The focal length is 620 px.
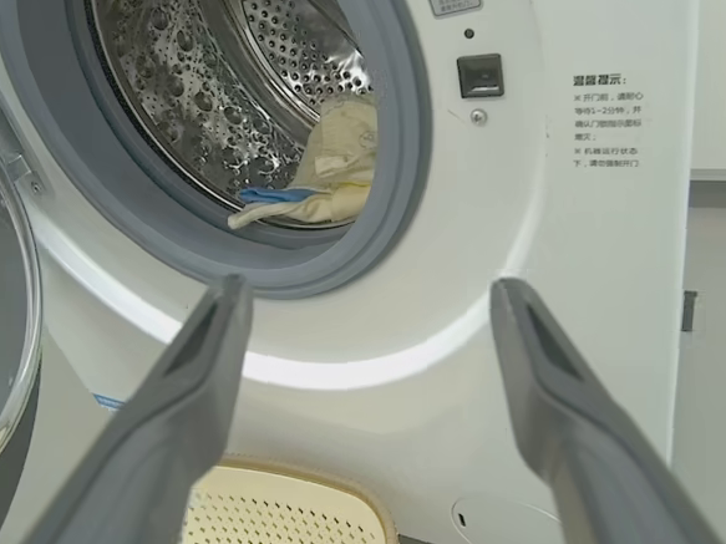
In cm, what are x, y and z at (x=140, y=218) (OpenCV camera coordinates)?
(-17.1, -4.1, 46.1)

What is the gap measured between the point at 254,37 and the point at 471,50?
467 mm

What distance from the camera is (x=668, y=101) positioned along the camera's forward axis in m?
0.246

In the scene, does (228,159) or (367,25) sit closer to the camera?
(367,25)

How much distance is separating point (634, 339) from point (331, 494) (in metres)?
0.267

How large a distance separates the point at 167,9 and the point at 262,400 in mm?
409

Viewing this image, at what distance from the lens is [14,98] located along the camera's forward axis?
42.3 centimetres

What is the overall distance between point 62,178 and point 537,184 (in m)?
0.355

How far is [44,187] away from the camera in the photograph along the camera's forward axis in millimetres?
469

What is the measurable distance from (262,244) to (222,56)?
1.018ft

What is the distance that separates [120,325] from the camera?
0.519 m

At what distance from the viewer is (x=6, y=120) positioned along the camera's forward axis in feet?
1.432

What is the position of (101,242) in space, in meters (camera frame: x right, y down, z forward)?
(-0.212, -0.024, 0.487)

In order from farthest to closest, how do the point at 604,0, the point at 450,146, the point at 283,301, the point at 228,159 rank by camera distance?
the point at 228,159 > the point at 283,301 > the point at 450,146 > the point at 604,0

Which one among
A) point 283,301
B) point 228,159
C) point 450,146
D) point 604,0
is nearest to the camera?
point 604,0

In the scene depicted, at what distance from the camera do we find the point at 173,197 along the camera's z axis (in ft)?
1.632

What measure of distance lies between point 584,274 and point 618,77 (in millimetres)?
102

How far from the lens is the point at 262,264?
1.476 feet

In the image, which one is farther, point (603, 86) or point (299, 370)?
point (299, 370)

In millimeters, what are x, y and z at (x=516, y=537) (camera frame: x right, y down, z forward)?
(115, 203, 485)

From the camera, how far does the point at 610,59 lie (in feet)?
0.796

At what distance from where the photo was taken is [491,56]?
276mm

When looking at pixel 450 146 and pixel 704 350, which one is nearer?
pixel 450 146
